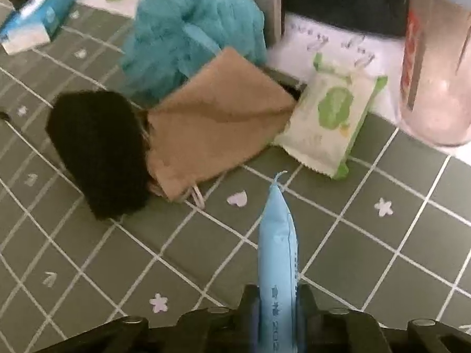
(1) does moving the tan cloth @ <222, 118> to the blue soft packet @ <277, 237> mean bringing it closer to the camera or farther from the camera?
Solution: closer
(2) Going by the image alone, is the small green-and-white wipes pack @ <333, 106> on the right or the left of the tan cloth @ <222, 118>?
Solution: right
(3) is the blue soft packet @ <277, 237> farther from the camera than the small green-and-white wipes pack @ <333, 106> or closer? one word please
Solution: closer
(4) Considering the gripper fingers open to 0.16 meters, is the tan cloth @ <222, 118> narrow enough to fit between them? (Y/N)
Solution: Y
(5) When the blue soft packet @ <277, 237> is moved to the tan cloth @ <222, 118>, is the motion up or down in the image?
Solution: up
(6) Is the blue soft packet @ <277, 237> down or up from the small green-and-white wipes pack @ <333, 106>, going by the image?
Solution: down
